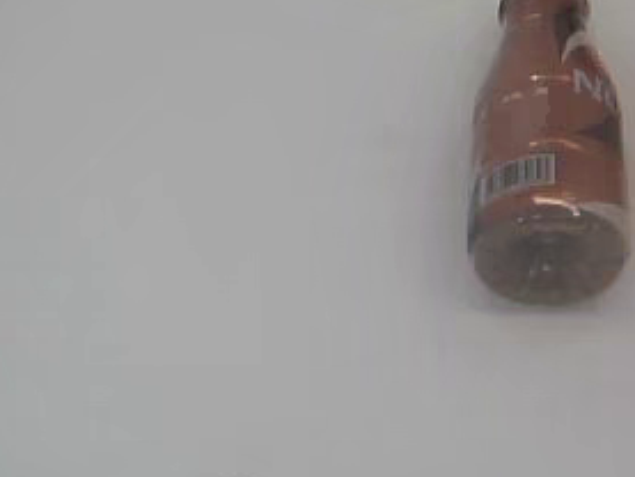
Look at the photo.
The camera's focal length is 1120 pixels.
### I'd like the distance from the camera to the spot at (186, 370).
416 millimetres.

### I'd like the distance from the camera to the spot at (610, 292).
408 millimetres.

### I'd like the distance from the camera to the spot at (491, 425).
382 millimetres.

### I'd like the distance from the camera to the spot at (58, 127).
505 millimetres.

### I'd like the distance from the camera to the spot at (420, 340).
408 millimetres.

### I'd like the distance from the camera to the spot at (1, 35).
548 millimetres.

